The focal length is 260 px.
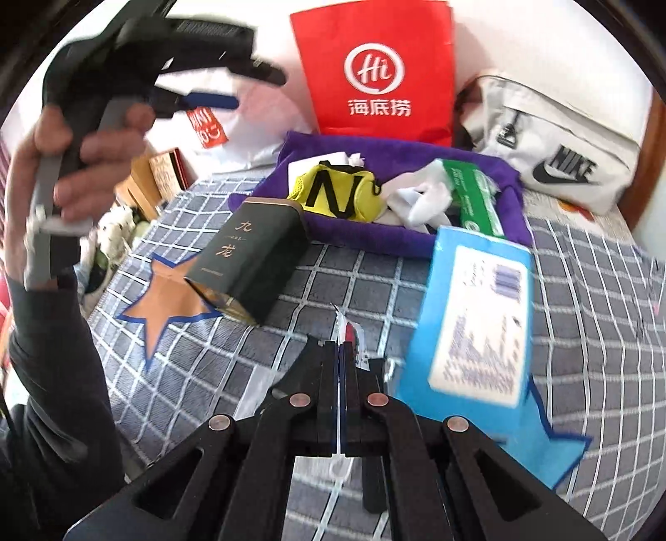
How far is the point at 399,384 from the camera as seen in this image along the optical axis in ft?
0.474

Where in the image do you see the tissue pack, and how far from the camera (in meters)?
(479, 325), 0.152 meters

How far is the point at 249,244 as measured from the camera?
222 mm

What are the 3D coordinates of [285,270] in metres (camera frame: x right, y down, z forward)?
(-0.054, -0.013, 0.256)

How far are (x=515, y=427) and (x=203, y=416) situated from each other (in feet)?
0.827

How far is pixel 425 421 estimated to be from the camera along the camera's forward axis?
7.0cm

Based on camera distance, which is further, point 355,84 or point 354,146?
point 354,146

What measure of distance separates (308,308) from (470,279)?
0.150 meters

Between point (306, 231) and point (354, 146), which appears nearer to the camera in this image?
point (306, 231)

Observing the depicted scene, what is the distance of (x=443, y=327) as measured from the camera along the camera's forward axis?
15.7 centimetres

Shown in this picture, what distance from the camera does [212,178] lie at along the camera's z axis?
0.438 metres

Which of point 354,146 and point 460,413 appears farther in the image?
point 354,146

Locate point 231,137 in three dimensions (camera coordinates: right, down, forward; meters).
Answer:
(-0.176, -0.238, 0.345)

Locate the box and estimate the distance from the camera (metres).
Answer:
(254, 258), 0.215 metres

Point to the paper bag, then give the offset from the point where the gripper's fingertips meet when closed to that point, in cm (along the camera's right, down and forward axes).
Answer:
[375, 71], offset (5.1, -33.7, 14.0)

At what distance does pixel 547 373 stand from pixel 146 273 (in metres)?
0.523

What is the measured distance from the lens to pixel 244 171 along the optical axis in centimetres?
42.8

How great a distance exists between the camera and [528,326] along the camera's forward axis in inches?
5.67

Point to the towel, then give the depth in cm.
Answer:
[416,241], 23.6 cm

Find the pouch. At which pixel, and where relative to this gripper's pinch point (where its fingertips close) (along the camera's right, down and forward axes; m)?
[337,196], offset (-0.002, -0.140, 0.163)

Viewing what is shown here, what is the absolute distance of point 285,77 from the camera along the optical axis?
152 mm
